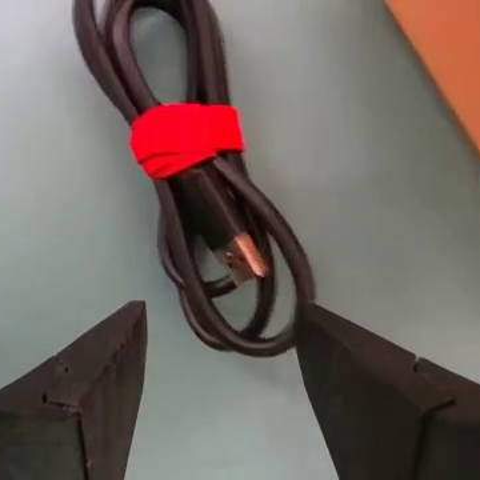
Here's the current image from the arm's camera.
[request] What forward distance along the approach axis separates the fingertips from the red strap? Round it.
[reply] 2 centimeters
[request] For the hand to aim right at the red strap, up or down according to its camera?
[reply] up
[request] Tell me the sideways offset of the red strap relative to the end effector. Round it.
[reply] left: 1 centimeter
